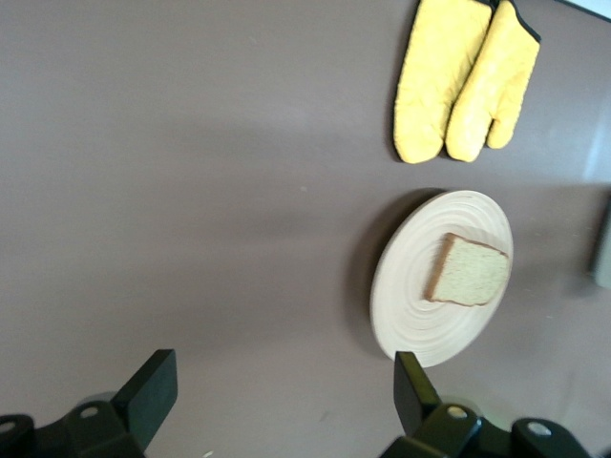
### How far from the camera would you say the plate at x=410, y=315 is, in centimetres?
59.9 centimetres

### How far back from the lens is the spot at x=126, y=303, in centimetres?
40.8 centimetres

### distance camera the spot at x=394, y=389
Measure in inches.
5.9 inches

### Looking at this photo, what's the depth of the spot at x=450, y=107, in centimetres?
52.8 centimetres

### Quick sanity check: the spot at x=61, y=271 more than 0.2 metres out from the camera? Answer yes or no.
yes

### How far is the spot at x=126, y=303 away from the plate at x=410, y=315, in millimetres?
418 millimetres

